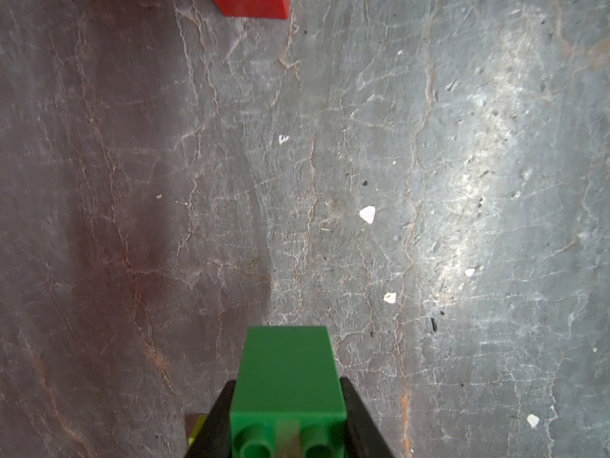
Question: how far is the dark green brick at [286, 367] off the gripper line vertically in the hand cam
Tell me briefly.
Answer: Nudge it 1.6 centimeters up.

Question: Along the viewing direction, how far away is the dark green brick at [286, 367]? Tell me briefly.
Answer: 8.6 centimeters from the camera.

